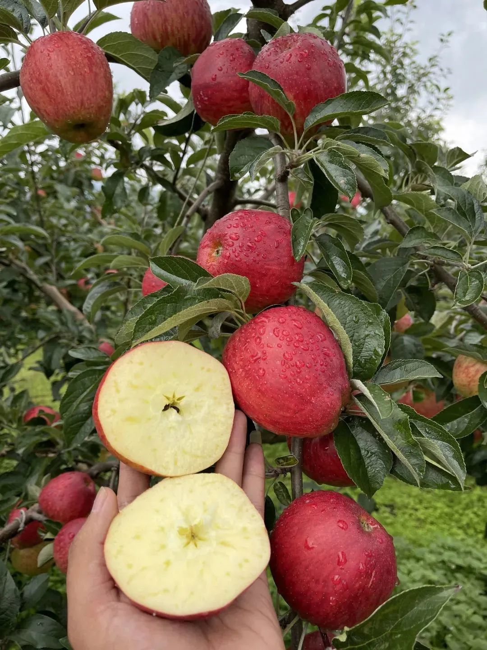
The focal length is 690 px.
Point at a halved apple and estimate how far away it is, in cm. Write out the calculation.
Location: (187, 546)
Edges: (110, 571), (263, 522)
Apparent span = sqrt((263 - 110)^2 + (571 - 522)^2) = 161 px
True span: about 8.0 cm
Depth = focal length * true span / apparent span = 690 * 8.0 / 161 = 34.3 cm
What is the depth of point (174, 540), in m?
0.350
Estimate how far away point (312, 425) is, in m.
0.349
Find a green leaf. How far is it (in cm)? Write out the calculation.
Location: (178, 311)
Edges: (134, 328), (228, 294)
Apparent span = sqrt((228 - 134)^2 + (328 - 294)^2) = 100 px
True span: about 4.9 cm
Depth = focal length * true span / apparent span = 690 * 4.9 / 100 = 33.8 cm
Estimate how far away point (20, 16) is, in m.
0.451
